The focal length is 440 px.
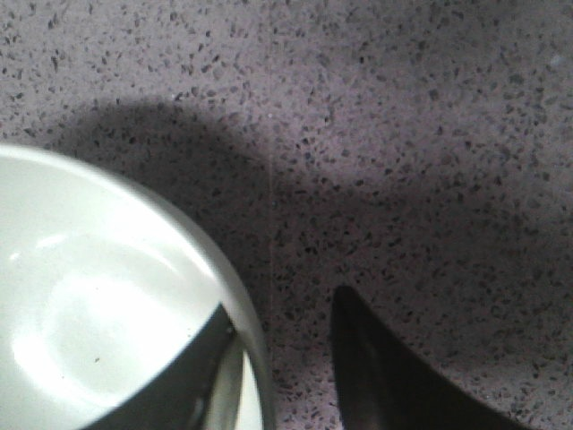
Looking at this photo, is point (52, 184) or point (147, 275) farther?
point (147, 275)

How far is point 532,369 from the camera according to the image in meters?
0.145

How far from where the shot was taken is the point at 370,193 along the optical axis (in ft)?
0.478

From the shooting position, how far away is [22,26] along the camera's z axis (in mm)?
154

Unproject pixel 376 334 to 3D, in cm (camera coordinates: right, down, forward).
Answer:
(1.8, 2.6, 8.8)

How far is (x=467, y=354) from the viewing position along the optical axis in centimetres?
14.7

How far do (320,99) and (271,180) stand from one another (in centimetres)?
3.1

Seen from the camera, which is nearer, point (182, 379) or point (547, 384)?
point (182, 379)

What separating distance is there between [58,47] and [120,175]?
0.158ft

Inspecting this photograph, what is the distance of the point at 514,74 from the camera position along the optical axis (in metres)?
0.137

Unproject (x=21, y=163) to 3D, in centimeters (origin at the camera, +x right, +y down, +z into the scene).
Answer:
(-6.0, -0.9, 10.2)

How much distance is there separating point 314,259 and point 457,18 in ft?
0.291

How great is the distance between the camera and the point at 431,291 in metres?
0.147

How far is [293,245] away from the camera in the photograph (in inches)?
5.93

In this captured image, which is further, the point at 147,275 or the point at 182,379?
the point at 147,275

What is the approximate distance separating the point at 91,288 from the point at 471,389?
0.442 feet

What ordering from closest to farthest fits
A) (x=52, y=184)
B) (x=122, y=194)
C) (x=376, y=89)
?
(x=122, y=194)
(x=52, y=184)
(x=376, y=89)

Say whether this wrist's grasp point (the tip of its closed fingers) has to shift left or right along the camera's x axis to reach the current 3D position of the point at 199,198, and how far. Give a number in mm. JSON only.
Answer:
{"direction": "left", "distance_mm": 32}

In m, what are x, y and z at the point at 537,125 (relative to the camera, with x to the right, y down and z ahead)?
(0.079, -0.024, 0.138)

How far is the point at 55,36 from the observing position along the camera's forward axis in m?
0.153

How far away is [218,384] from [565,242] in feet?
0.396

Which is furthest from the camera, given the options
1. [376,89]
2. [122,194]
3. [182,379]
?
[376,89]

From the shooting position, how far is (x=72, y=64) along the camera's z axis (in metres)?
0.153

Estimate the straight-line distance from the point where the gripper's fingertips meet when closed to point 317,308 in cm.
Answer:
3.6

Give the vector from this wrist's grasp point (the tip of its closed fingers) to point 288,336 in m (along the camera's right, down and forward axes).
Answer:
(-0.001, 0.014, 0.037)

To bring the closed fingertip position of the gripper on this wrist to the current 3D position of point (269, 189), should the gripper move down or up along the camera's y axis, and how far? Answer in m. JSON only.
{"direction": "up", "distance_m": 0.037}

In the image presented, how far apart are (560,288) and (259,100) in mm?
114
